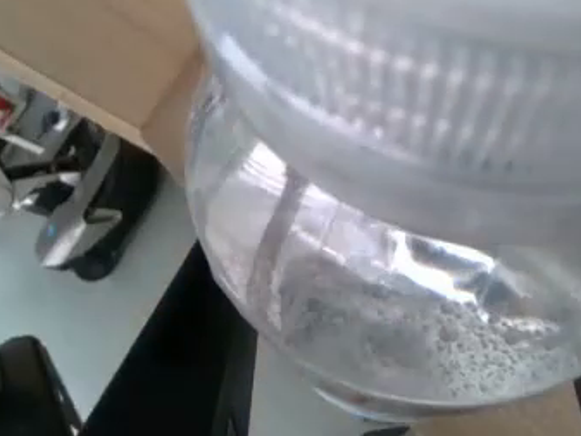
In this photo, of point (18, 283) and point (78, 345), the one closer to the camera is point (78, 345).
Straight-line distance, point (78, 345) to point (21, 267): 2.3 feet.
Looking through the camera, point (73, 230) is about 6.4 feet away.
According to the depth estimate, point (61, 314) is 7.3 feet from the camera.
